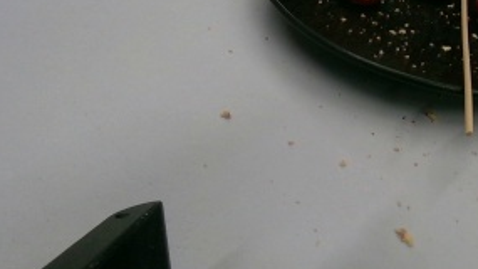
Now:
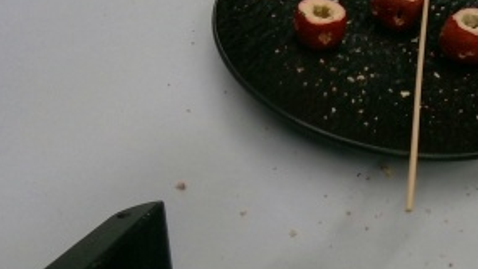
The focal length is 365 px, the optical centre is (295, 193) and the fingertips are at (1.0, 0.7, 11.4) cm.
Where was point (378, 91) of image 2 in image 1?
[420, 44]
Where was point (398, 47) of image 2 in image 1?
[435, 11]
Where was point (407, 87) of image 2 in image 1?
[448, 43]
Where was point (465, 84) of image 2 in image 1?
out of view
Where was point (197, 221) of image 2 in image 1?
[244, 147]
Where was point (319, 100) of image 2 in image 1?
[365, 44]
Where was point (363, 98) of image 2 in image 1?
[406, 48]
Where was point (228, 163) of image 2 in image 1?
[273, 99]
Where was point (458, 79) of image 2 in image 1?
out of view
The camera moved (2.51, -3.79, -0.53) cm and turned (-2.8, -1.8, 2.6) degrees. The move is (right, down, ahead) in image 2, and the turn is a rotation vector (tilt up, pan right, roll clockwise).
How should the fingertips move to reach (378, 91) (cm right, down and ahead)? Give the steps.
Match in image 1: (420, 44)
Lens distortion: small
Without the rotation = (420, 44) rotated by (2.8, 1.8, -2.6) degrees = (428, 15)
Shift in y = 15 − 91 = -76 px
Pixels from centre = 15 − 193 = -178 px
Depth = (focal length × move down − pixels from centre × move ahead) / shift = (365 × (-3.79) − (-178) × (-0.53)) / (-76) = (-1383.35 − 94.34) / (-76) = -1477.69 / (-76) = 19.4 cm
Right of the camera = (x − centre x) × depth / focal length = (378 − 295) × 19.4 / 365 = 4.4 cm
Down from the camera = (y − centre y) × depth / focal length = (91 − 193) × 19.4 / 365 = -5.4 cm
From the fingertips = (right, down, depth) − fingertips = (4.4, -5.4, 19.4) − (1.0, 0.7, 11.4) = (3.4, -6.1, 8.0) cm
Would the fingertips close on that exact spot? no
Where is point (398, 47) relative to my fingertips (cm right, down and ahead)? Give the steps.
Match in image 1: (435, 11)
Lens distortion: small
Without the rotation = (435, 11) rotated by (2.8, 1.8, -2.6) degrees = (443, -21)
Shift in y = -21 − 47 = -68 px
Pixels from centre = -21 − 193 = -214 px
Depth = (focal length × move down − pixels from centre × move ahead) / shift = (365 × (-3.79) − (-214) × (-0.53)) / (-68) = (-1383.35 − 113.42) / (-68) = -1496.77 / (-68) = 22.0 cm
Right of the camera = (x − centre x) × depth / focal length = (398 − 295) × 22.0 / 365 = 6.2 cm
Down from the camera = (y − centre y) × depth / focal length = (47 − 193) × 22.0 / 365 = -8.8 cm
From the fingertips = (right, down, depth) − fingertips = (6.2, -8.8, 22.0) − (1.0, 0.7, 11.4) = (5.2, -9.5, 10.6) cm
Would the fingertips close on that exact spot? no
